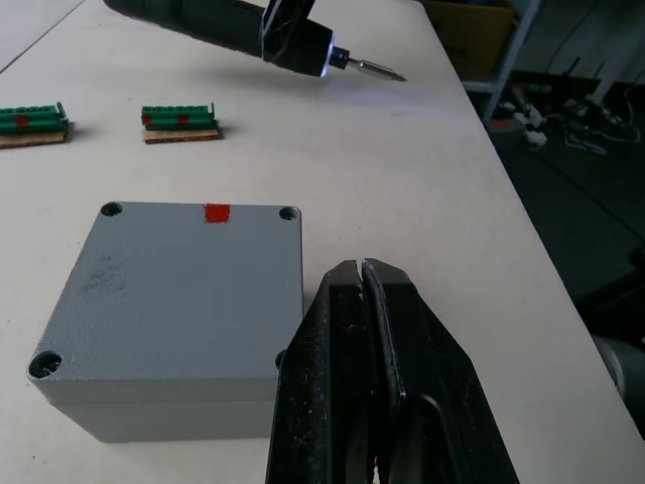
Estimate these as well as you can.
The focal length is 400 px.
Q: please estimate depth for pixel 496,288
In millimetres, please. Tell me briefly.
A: Pixel 496,288 has a depth from the camera of 203 millimetres.
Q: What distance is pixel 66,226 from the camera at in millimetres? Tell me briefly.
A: In camera coordinates, pixel 66,226 has a depth of 203 millimetres.
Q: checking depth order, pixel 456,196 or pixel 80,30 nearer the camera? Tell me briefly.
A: Pixel 456,196 and pixel 80,30 differ in depth, and the closer of them is pixel 456,196.
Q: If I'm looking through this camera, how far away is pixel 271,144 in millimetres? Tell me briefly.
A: The camera sees pixel 271,144 at a depth of 265 millimetres.
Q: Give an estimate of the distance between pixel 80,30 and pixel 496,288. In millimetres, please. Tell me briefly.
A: From pixel 80,30 to pixel 496,288 it is 402 millimetres.
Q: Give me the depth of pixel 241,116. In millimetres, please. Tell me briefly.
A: Measured from the camera, pixel 241,116 is 284 millimetres away.
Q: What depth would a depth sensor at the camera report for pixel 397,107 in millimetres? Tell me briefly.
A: Pixel 397,107 lies at roughly 313 millimetres from the camera.
